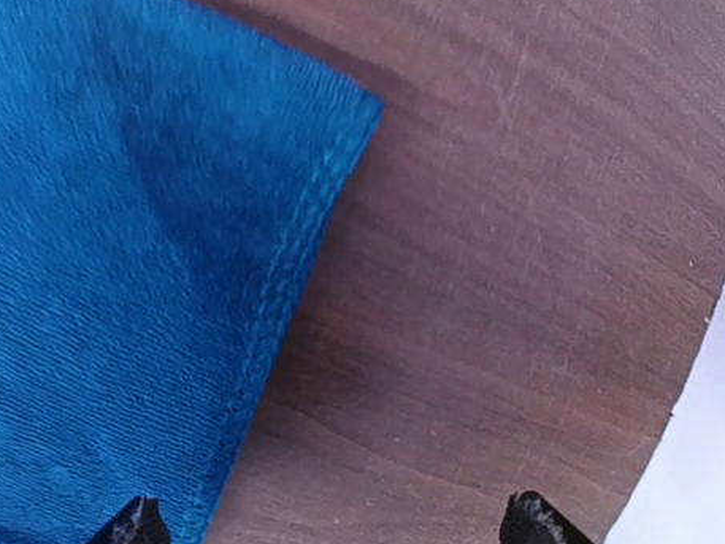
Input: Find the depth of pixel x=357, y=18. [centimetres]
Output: Looks like 11.0 centimetres.
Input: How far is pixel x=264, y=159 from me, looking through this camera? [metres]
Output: Pixel x=264, y=159 sits about 0.105 metres away.
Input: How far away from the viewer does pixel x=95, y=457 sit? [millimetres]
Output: About 105 millimetres.
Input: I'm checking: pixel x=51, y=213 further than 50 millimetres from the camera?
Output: yes
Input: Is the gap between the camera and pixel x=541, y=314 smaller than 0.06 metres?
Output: no
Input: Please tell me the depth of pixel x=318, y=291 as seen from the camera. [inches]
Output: 4.7 inches or so.
